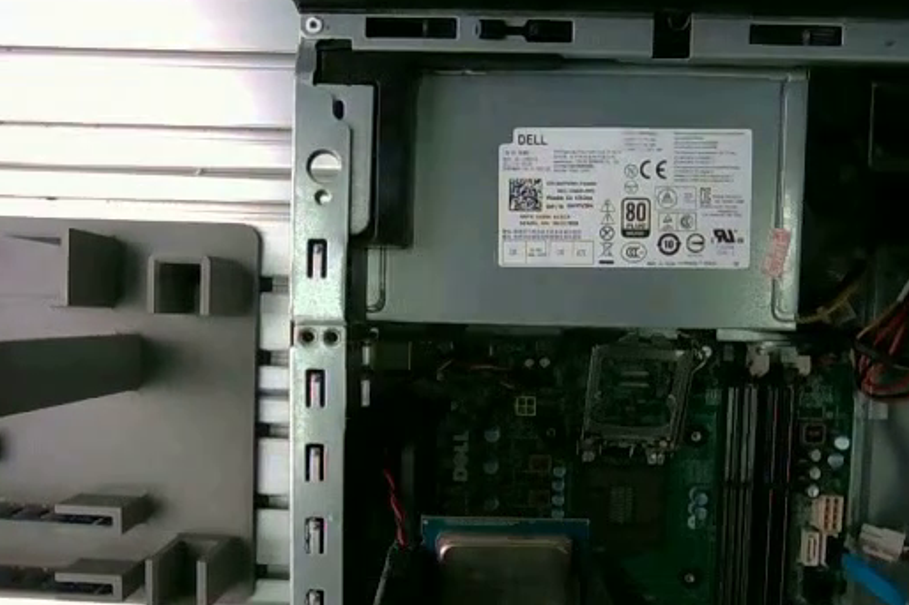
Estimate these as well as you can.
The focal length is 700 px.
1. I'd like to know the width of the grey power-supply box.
roughly 3.1 inches
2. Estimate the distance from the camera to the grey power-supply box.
roughly 8.5 inches
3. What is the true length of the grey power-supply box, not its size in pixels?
roughly 4.7 inches
